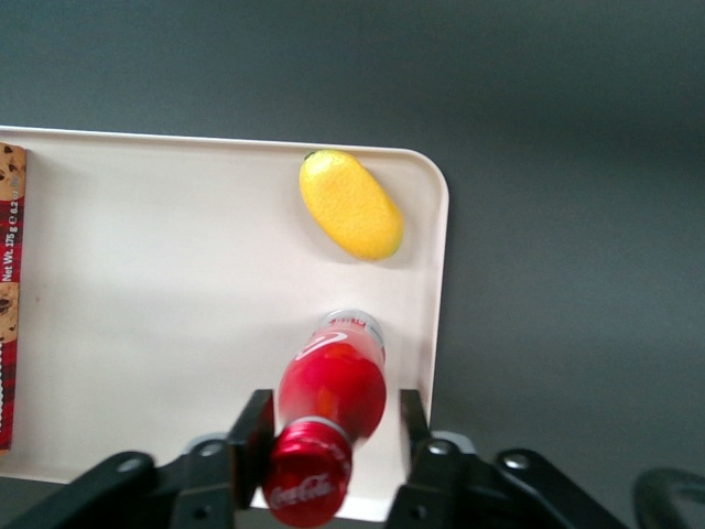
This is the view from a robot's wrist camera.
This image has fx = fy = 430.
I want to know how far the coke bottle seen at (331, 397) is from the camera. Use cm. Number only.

15.7

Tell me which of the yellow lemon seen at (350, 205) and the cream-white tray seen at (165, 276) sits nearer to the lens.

yellow lemon

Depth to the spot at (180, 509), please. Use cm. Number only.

7.9

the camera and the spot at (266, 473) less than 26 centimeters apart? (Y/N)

Y

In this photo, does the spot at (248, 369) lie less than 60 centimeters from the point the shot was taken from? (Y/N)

Y

